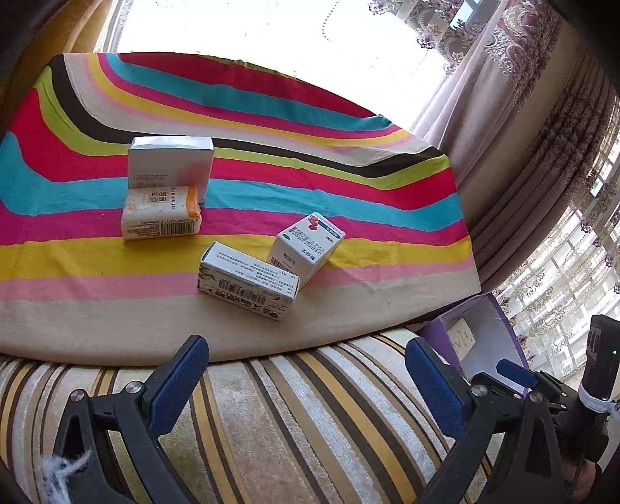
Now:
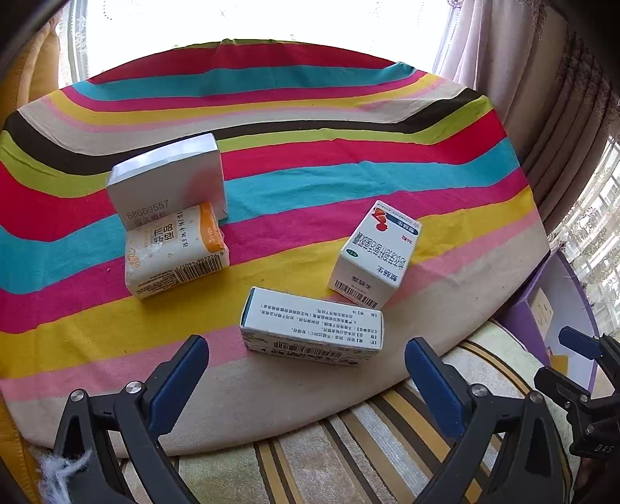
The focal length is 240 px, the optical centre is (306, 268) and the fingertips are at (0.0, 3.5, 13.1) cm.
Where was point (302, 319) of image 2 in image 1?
[243, 266]
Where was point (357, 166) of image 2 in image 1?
[311, 192]
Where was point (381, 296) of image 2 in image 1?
[302, 271]
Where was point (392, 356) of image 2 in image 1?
[306, 324]
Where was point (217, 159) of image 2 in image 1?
[210, 156]
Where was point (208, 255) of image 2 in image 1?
[187, 218]
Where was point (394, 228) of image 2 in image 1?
[322, 230]
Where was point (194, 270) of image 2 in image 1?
[173, 227]
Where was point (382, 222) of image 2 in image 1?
[314, 224]
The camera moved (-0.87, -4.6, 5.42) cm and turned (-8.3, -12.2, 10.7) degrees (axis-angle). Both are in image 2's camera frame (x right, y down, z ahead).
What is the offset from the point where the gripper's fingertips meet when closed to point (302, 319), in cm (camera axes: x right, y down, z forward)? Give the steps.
Match in image 1: (243, 266)
Lens distortion: small
Without the rotation = (243, 266) rotated by (8.3, 12.2, -10.7) degrees = (292, 238)
Shift in y = 238 - 319 = -81 px
Pixels from centre = 238 - 268 = -30 px
Depth = (focal length * move down - pixels from centre * move ahead) / shift = (240 * (-4.6) - (-30) * 5.42) / (-81) = (-1104 - (-162.6)) / (-81) = -941.4 / (-81) = 11.6 cm
Right of the camera = (x - centre x) * depth / focal length = (302 - 306) * 11.6 / 240 = -0.2 cm
Down from the camera = (y - centre y) * depth / focal length = (319 - 268) * 11.6 / 240 = 2.5 cm
Offset = (right, down, depth) - fingertips = (-0.2, 2.5, 11.6) - (0.0, 3.5, 13.1) = (-0.2, -1.0, -1.5) cm
Would closing now pinch that exact spot? maybe
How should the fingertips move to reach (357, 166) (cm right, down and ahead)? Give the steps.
Match in image 1: (311, 192)
Lens distortion: too large to triangulate
Estimated depth ≈ 26.8 cm
Right of the camera ≈ 6.2 cm
Down from the camera ≈ -12.4 cm
Offset = (right, down, depth) - fingertips = (6.2, -12.4, 26.8) - (0.0, 3.5, 13.1) = (6.2, -15.9, 13.7) cm
Would closing now pinch that exact spot? no
